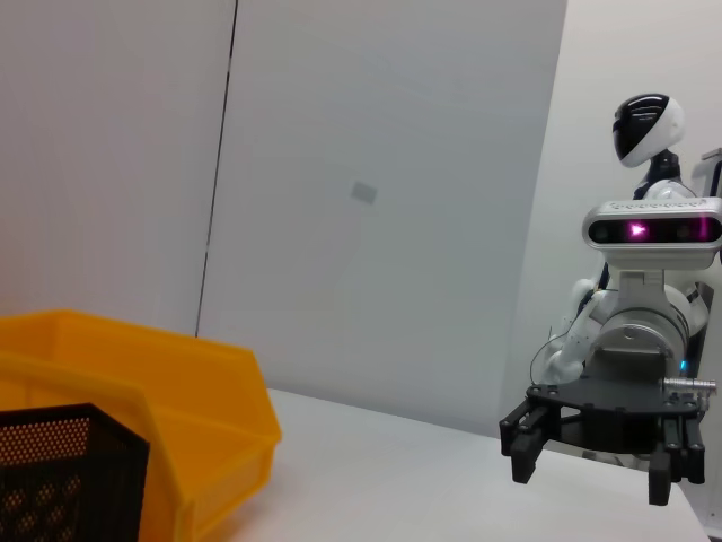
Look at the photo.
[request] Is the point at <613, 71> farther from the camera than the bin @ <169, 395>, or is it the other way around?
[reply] the point at <613, 71>
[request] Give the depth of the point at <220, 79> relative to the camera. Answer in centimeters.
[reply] 86.1 cm
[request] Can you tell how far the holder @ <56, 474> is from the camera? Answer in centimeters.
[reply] 31.9 cm
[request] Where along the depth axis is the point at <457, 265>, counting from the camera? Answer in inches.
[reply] 32.9 in
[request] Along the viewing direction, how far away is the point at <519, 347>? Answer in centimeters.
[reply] 250.2 cm
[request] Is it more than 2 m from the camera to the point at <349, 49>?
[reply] nope
